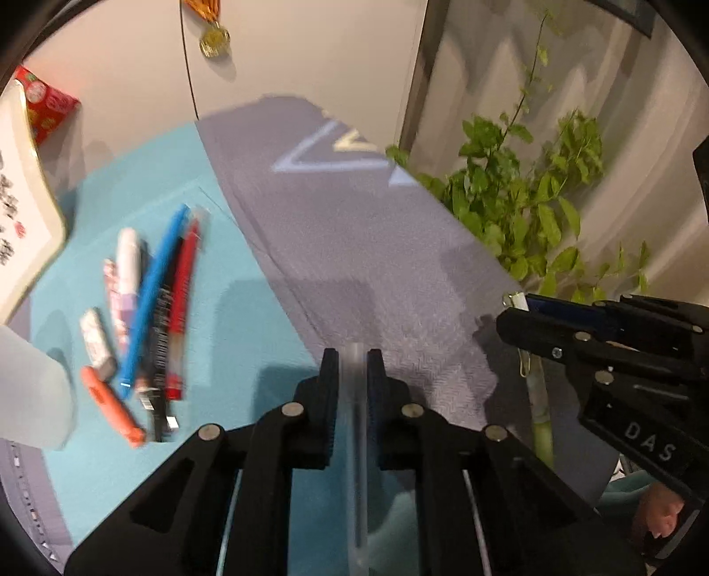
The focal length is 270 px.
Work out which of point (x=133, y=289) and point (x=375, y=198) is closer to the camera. Between point (x=133, y=289) and point (x=375, y=198), the one that comes first in depth is point (x=133, y=289).
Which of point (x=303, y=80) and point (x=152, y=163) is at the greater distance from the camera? Between point (x=303, y=80) and point (x=152, y=163), the more distant from the lens is point (x=303, y=80).
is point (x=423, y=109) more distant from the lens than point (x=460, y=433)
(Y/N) Y
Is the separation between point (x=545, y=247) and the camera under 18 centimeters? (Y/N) N
